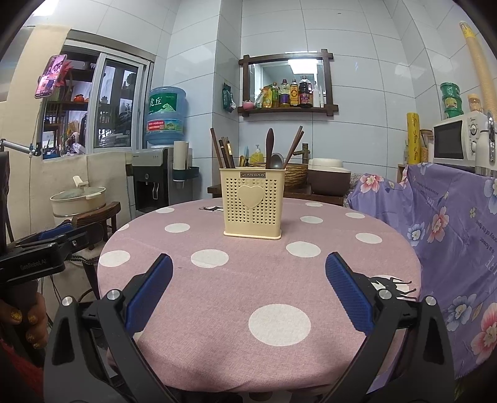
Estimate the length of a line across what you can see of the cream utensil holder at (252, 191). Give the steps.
True span ~ 12.9 cm
Edge pixels: (222, 200), (282, 204)
Apparent span = sqrt((282 - 222)**2 + (204 - 200)**2) = 60 px
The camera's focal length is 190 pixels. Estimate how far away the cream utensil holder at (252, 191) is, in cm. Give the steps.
Distance = focal length * true span / apparent span = 190 * 12.9 / 60 = 40.9 cm
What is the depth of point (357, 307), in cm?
6.6
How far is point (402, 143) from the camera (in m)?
1.042
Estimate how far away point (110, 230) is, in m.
0.647
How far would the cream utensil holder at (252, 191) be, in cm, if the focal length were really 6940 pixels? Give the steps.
Distance = focal length * true span / apparent span = 6940 * 12.9 / 60 = 1492.1 cm
